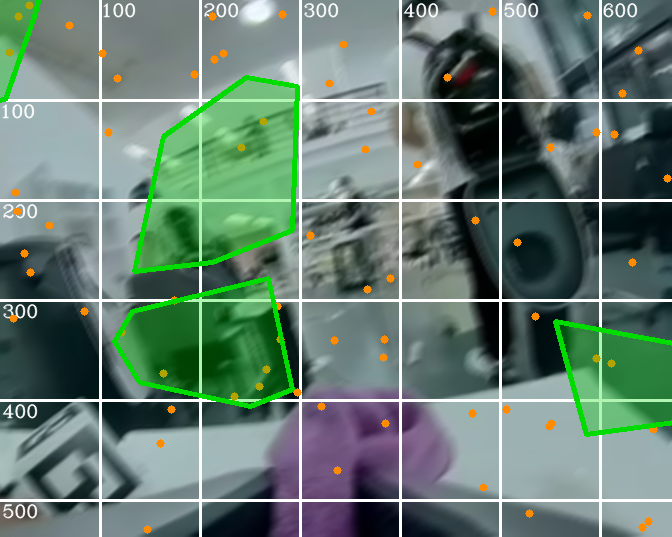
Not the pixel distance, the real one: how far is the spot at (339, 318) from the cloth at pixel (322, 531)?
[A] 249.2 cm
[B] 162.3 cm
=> [A]
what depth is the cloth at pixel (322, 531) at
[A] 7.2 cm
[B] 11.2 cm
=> [A]
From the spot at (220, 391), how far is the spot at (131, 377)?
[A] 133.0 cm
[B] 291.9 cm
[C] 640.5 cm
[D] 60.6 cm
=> [D]
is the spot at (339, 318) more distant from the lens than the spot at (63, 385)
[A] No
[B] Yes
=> [B]
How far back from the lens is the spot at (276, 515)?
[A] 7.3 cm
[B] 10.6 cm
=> [A]
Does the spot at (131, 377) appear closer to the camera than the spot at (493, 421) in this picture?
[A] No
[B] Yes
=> [A]
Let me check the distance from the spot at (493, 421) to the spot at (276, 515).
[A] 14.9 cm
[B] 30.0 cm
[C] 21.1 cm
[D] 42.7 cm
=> [B]
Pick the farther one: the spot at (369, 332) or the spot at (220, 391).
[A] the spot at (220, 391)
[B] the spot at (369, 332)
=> [B]
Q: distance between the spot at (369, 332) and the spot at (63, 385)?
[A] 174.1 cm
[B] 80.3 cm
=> [A]
